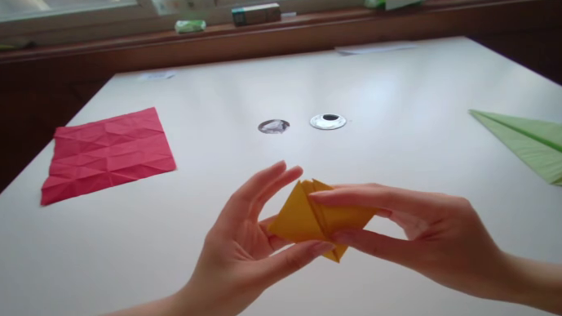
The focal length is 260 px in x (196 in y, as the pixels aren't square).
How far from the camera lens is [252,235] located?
17.6 cm

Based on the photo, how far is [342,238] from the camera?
0.477ft

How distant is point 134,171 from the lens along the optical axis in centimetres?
42.6

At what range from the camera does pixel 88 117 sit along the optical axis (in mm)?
669

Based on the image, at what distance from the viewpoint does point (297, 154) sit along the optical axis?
123.5cm

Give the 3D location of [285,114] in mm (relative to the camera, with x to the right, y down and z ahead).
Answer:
(21, -216, 1106)

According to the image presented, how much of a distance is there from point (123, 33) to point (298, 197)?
93.9cm

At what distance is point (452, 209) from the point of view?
0.132 meters

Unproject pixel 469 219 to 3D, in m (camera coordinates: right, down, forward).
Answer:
(0.099, 0.043, 0.130)

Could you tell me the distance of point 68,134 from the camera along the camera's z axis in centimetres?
54.6

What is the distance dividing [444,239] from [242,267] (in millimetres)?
114

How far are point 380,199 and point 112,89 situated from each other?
0.848 m

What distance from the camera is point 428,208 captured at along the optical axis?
13.5cm

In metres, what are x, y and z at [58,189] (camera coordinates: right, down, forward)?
(-0.355, 0.069, 0.407)

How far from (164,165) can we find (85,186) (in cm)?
12.8

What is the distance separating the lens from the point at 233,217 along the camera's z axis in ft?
0.519
